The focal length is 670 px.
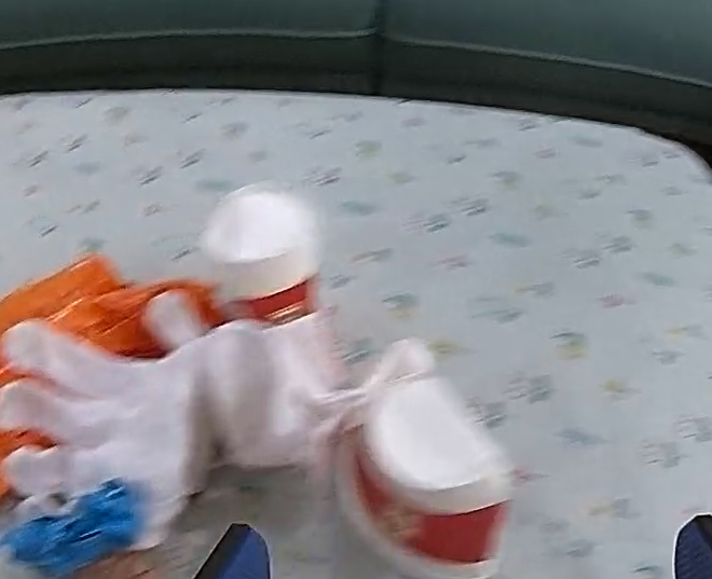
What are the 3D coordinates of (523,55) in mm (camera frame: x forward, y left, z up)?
(810, -208, 309)

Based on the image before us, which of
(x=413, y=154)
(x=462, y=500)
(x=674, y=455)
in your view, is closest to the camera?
(x=462, y=500)

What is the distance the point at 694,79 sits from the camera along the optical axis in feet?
2.664

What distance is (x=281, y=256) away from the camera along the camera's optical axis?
11.05 inches

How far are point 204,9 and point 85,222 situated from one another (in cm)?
50.4

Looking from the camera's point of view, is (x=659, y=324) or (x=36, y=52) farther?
(x=36, y=52)

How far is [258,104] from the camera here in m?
0.485

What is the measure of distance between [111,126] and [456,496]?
38.2 cm

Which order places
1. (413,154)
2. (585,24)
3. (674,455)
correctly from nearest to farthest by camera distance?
(674,455)
(413,154)
(585,24)

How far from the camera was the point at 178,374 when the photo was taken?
27.6 cm

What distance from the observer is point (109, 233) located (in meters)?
0.398

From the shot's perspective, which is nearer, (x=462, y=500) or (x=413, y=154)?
(x=462, y=500)

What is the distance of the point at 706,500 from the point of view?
0.971 feet

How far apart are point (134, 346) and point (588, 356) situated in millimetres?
240

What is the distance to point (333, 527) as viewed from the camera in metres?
0.289

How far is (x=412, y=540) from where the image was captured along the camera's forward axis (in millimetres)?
253

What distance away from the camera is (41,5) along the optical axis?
78.1cm

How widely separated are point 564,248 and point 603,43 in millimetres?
530

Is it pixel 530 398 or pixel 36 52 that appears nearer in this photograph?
pixel 530 398

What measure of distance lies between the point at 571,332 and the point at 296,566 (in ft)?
0.652

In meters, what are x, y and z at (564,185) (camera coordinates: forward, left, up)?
(0.444, -0.143, 0.074)

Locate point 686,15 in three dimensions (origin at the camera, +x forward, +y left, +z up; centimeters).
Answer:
(78.6, -44.0, 39.4)

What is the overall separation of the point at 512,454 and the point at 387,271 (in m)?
0.130
